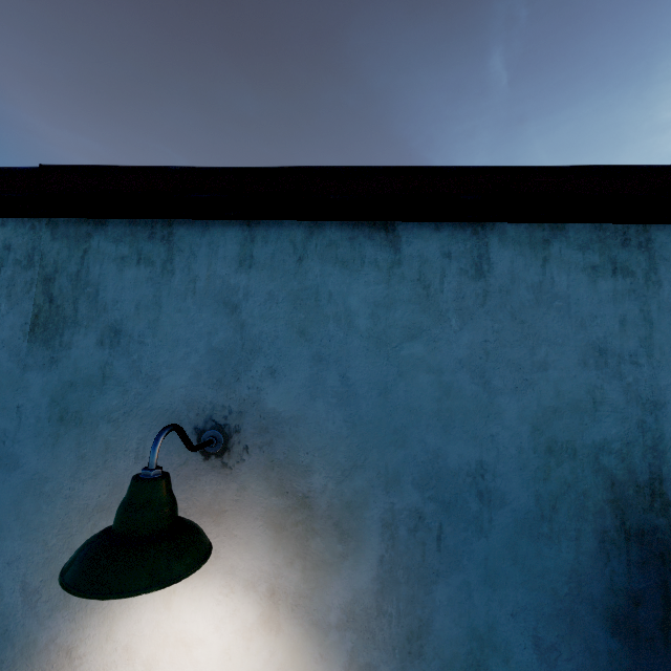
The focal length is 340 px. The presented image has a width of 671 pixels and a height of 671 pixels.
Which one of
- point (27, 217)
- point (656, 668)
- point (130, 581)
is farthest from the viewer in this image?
point (27, 217)

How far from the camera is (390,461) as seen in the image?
5.40ft

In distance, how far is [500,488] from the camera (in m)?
1.59

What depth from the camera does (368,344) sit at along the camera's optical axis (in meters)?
1.72

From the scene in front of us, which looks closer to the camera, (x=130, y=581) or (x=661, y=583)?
(x=130, y=581)

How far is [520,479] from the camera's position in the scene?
1.59 m

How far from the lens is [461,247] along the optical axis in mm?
1747

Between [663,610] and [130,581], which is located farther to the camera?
[663,610]

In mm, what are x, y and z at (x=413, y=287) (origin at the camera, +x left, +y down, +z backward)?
(-405, -248, -1741)

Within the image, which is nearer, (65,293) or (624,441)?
(624,441)

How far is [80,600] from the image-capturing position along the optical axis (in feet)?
5.52

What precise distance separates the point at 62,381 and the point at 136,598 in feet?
3.87

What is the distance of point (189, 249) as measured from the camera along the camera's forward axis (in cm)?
187

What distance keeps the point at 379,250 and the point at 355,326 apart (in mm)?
428

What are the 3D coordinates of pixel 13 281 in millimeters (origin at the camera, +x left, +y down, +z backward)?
(1850, -310, -1925)

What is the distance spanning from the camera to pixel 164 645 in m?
1.62

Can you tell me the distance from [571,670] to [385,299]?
1.86 metres

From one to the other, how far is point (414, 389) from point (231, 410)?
95cm

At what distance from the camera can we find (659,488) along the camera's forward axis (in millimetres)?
1541

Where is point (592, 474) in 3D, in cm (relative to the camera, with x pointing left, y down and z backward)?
(-120, 65, -157)

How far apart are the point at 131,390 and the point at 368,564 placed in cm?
149

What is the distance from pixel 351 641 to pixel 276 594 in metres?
0.40

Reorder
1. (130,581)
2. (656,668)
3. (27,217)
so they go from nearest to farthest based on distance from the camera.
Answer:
(130,581), (656,668), (27,217)
